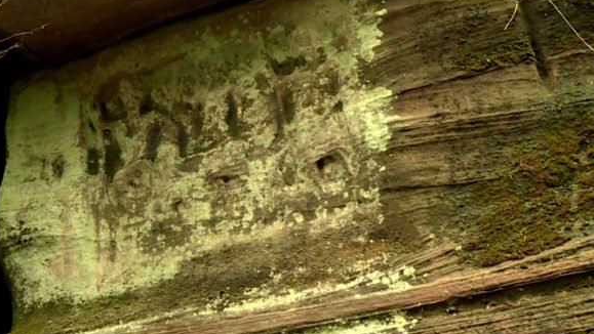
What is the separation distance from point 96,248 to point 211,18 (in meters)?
1.05

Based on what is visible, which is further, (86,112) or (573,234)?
(86,112)

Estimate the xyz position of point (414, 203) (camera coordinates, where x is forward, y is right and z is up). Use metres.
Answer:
(2.69, 0.39, -0.12)

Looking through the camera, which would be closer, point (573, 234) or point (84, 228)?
point (573, 234)

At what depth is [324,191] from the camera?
2823 mm

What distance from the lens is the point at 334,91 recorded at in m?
2.94

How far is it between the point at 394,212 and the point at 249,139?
64 centimetres

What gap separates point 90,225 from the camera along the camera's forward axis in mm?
3051

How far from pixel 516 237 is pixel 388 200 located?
42cm

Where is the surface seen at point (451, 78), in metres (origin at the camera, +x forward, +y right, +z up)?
(2.80, 0.54, 0.31)

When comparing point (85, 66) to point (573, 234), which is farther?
point (85, 66)

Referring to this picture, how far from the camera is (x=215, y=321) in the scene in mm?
2683

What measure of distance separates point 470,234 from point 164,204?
1.14 m

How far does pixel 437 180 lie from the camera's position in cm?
269

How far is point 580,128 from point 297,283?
1.05 metres

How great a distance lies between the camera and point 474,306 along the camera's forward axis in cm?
248

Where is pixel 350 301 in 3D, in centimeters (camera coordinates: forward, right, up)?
(258, 17, -43)

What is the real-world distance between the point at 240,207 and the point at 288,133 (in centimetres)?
33

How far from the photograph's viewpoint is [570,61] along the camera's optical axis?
275 cm

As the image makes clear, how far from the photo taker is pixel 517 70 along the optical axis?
2.77 m

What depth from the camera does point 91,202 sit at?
3.10 metres
